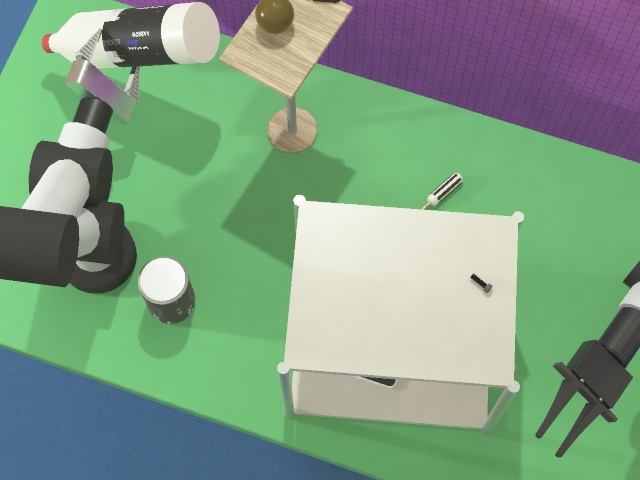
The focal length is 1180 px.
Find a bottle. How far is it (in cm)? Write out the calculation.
Pixel: (142, 35)
Edge pixels: (128, 8), (132, 66)
Apparent span = √((132 − 128)² + (66 − 8)²) = 58 px
Real span ≈ 8.6 cm
Depth = focal length × real span / apparent span = 1180 × 8.6 / 58 = 175.0 cm
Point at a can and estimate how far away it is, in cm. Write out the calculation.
Pixel: (166, 289)
Edge pixels: (143, 298), (189, 282)
Apparent span = √((189 − 143)² + (298 − 282)²) = 49 px
Real span ≈ 7.1 cm
Depth = focal length × real span / apparent span = 1180 × 7.1 / 49 = 171.0 cm
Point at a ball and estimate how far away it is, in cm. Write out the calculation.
Pixel: (274, 15)
Edge pixels: (255, 17), (293, 17)
Apparent span = 293 − 255 = 38 px
Real span ≈ 5.1 cm
Depth = focal length × real span / apparent span = 1180 × 5.1 / 38 = 158.4 cm
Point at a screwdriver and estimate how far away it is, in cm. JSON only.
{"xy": [443, 190], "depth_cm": 186.5}
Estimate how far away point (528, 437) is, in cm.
174.8
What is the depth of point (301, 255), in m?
1.553
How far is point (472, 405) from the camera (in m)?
1.752
